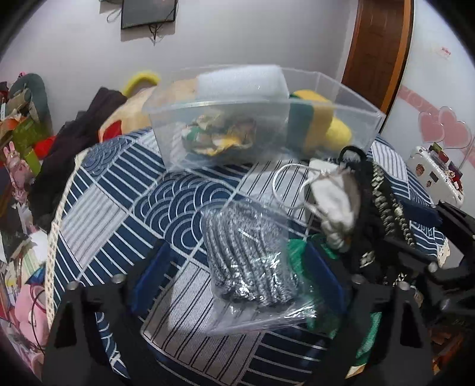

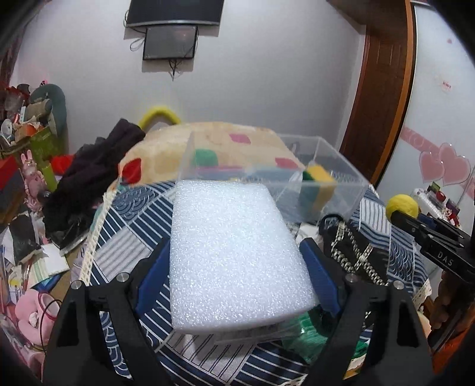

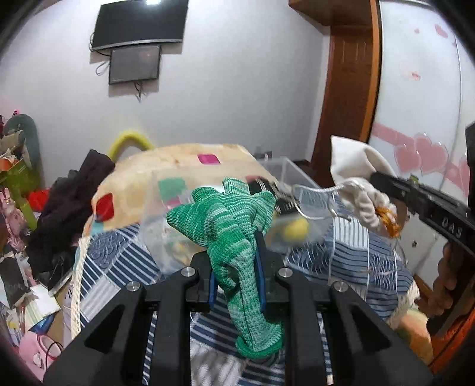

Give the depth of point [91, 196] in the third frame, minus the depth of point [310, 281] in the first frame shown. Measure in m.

0.422 m

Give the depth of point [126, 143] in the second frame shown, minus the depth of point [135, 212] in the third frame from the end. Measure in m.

0.492 m

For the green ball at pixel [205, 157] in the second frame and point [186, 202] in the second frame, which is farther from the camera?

the green ball at pixel [205, 157] in the second frame

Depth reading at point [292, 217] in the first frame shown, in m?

0.159 m

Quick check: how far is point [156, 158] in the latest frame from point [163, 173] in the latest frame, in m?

0.446 m

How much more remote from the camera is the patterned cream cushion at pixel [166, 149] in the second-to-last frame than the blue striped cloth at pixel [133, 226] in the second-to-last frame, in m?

0.328 m

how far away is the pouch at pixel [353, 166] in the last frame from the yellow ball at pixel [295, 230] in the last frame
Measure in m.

0.117 m

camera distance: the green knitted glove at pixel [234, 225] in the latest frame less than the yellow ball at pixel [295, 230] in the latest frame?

yes

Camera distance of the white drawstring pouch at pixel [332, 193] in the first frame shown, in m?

0.129 m

